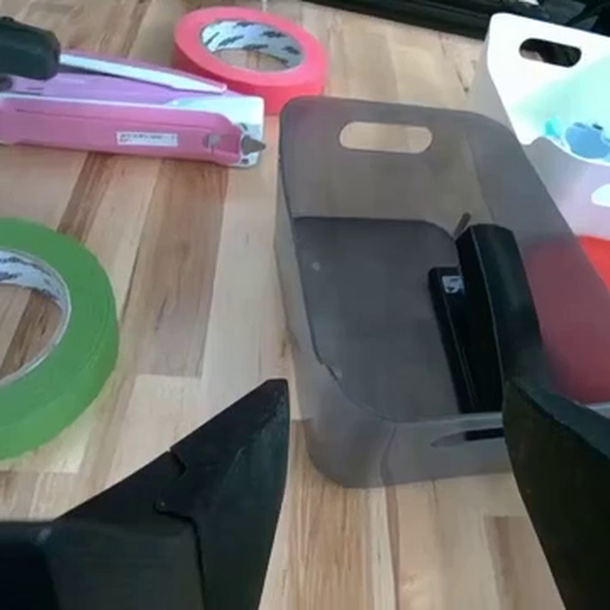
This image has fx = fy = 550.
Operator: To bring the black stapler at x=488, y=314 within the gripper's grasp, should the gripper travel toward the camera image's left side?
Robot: no
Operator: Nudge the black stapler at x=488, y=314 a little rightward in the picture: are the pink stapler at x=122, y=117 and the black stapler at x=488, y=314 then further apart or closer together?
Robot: further apart
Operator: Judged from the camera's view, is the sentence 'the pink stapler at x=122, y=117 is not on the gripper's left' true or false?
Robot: false
